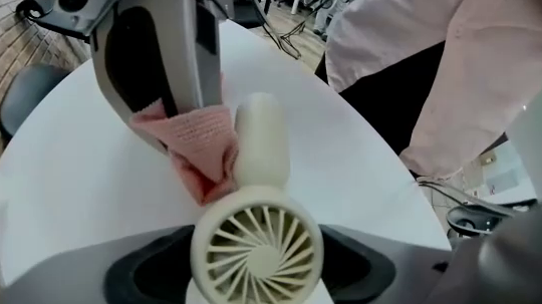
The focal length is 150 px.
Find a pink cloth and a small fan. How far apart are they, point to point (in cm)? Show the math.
Pink cloth: pixel (201, 141), depth ≈ 7.1 cm
Small fan: pixel (257, 245), depth ≈ 8.0 cm
Gap across the image ≈ 6.6 cm
Depth gap = 8.0 - 7.1 = 0.9 cm
Total distance = sqrt(gap across the image^2 + depth gap^2) = sqrt(6.6^2 + 0.9^2) = 6.7 cm
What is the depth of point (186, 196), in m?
0.111
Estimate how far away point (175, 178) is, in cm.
11.5
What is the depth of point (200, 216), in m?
0.106
